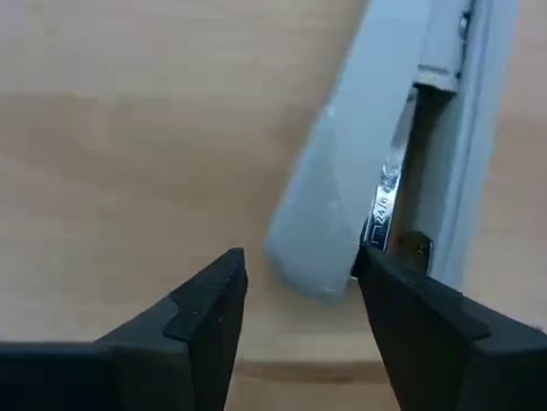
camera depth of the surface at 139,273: 27.6 centimetres.
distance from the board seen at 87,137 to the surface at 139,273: 10.5 centimetres.
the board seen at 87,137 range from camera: 26.6 centimetres.
